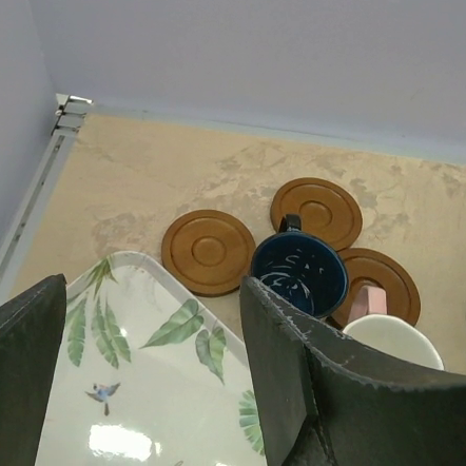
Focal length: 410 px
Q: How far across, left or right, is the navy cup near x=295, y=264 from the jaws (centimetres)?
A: right 13.3cm
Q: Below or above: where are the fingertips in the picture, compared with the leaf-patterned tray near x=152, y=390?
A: above
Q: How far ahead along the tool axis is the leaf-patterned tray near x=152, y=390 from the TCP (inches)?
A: 2.3in
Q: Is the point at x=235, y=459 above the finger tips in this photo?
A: no
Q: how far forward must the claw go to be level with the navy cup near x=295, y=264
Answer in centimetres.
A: 16.2cm
